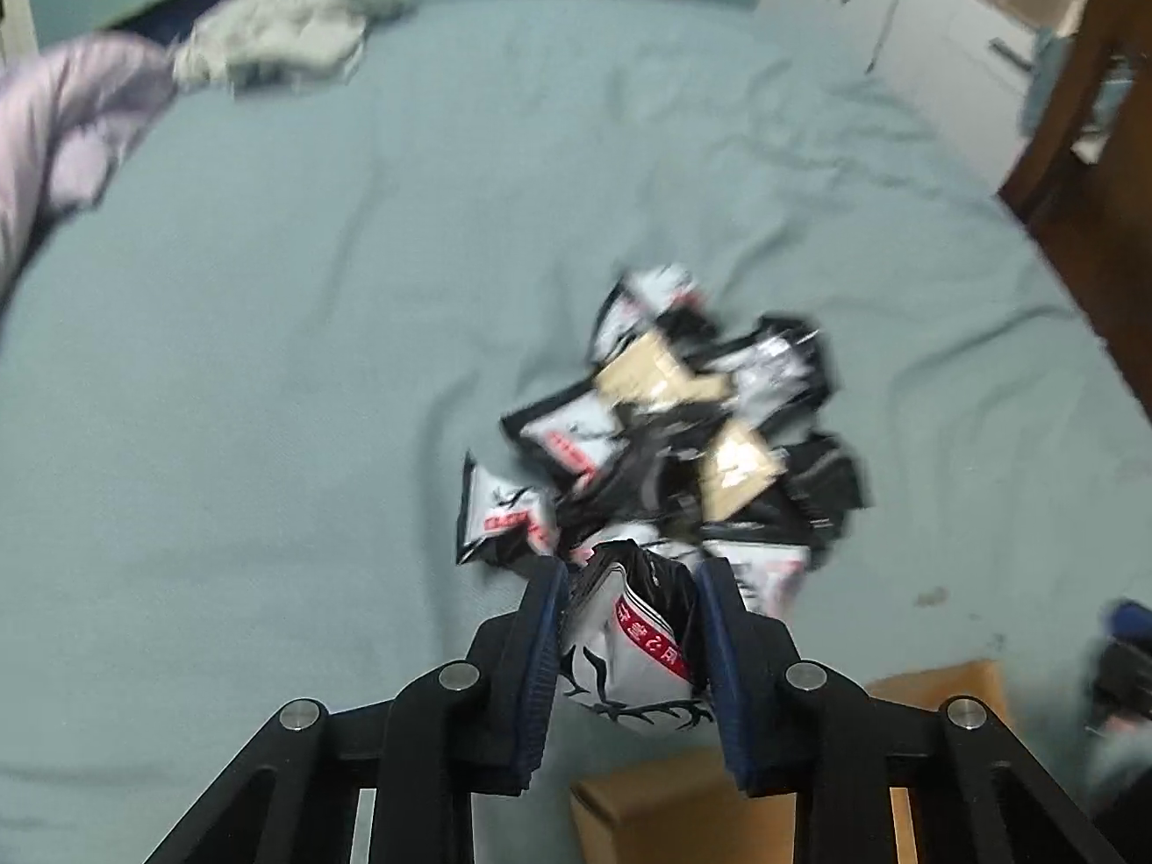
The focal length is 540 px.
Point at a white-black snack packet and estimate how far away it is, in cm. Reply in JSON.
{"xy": [505, 524], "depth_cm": 20.6}
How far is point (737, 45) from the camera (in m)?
0.601
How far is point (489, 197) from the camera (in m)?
0.346
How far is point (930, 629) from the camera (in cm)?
25.6
